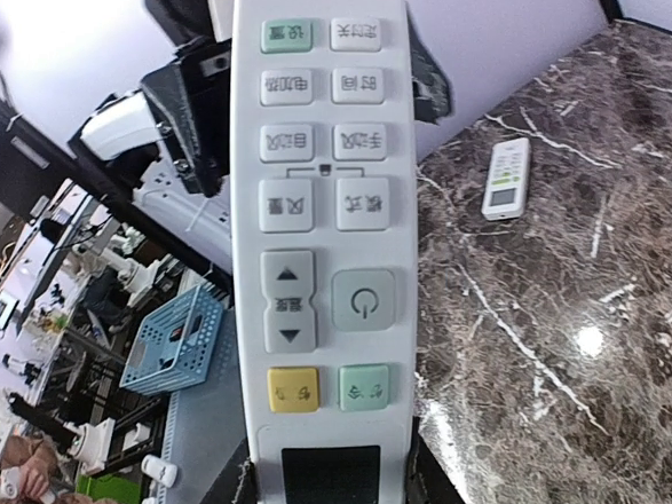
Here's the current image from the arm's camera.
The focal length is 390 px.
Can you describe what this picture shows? A white remote control with grey, green and yellow buttons is held up close to the camera, with another remote lying on a brown marbled surface and a cluttered work area with a blue basket to the left.
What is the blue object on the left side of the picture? It is a light blue plastic basket with holes in its sides.
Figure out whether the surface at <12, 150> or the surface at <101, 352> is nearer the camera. surface at <12, 150>
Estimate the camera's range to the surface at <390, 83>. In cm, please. 7.3
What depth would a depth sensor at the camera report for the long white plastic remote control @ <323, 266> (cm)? 7.6
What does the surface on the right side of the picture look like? Brown marble with white veins
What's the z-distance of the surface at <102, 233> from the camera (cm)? 84.6
